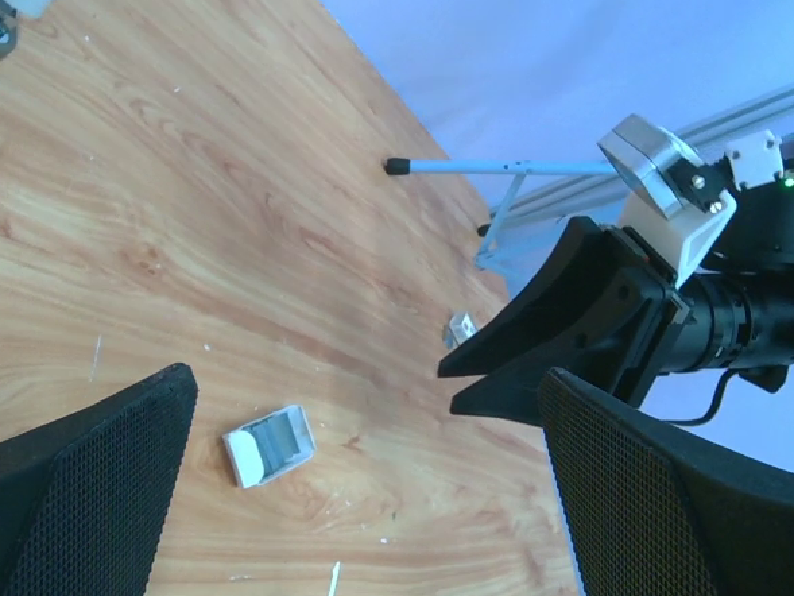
will need to grip the small white box near [271, 445], how wide is it
Reply in plain English.
Answer:
The small white box near [271, 445]: about 3.4 centimetres.
distance from camera to the small white box near [271, 445]? Reply in plain English.
Answer:
32.5 centimetres from the camera.
